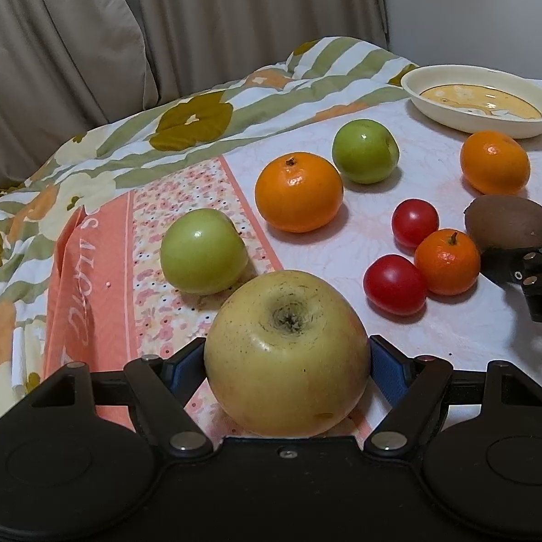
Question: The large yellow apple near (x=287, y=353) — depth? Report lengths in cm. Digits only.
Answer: 11.1

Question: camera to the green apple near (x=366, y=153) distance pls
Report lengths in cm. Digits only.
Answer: 24.0

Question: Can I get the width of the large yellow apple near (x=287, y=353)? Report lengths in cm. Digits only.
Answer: 6.4

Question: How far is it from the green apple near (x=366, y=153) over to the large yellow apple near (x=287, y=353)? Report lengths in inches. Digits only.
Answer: 7.1

